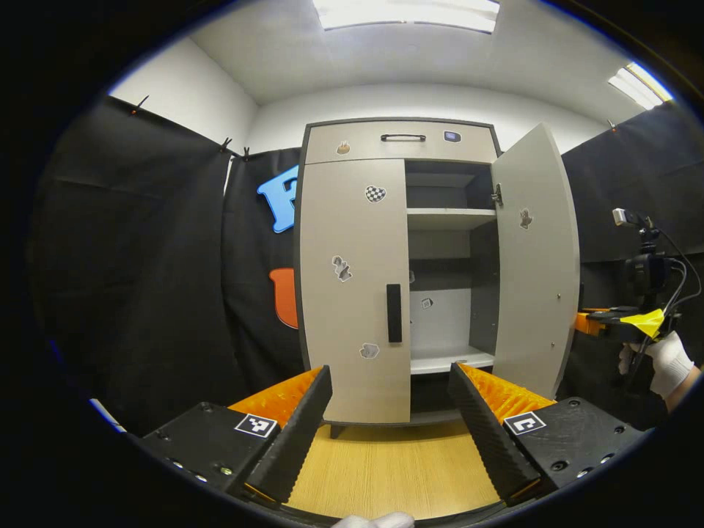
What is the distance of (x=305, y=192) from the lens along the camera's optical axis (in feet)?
1.702

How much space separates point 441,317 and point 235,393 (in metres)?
0.997

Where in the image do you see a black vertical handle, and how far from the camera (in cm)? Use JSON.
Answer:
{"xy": [393, 312], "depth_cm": 48.4}

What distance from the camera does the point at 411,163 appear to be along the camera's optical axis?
0.523m

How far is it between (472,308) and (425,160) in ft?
1.890

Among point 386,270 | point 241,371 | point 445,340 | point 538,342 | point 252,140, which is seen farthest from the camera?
point 252,140

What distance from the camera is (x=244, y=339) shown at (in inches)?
38.56

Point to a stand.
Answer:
[642, 268]

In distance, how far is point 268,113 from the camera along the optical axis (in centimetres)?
124.7

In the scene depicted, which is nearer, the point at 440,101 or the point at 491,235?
the point at 491,235

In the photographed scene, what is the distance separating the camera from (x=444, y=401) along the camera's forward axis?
0.583 metres

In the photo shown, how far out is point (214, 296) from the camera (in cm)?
85.9

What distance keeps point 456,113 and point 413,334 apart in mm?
1465

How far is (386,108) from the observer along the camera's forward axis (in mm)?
1130

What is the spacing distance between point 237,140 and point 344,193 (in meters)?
1.267

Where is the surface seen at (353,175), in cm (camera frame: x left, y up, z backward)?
(0.4, 23.3, -50.7)

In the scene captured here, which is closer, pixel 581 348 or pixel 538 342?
pixel 538 342

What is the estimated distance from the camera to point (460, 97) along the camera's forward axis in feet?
3.451

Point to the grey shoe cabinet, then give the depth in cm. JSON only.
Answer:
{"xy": [397, 140], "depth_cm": 49.8}

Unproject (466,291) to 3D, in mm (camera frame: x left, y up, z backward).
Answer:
(-399, -112, -743)
